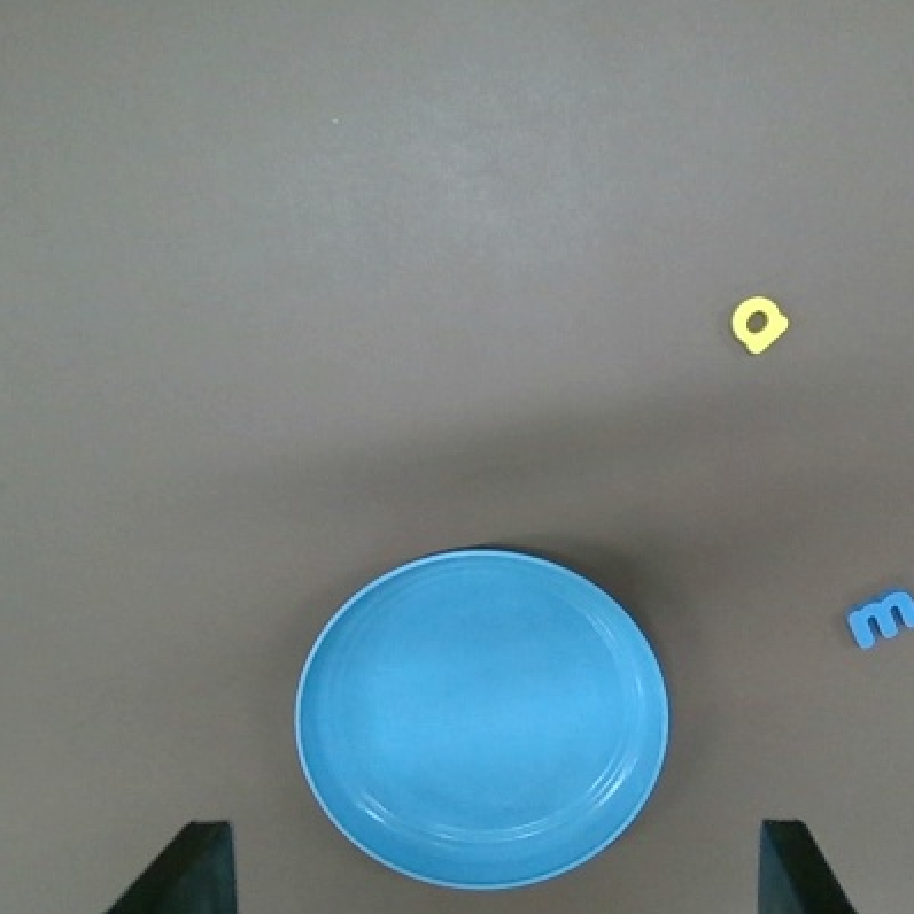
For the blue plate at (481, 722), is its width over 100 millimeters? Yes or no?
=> Yes
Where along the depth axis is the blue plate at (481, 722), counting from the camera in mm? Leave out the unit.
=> 492
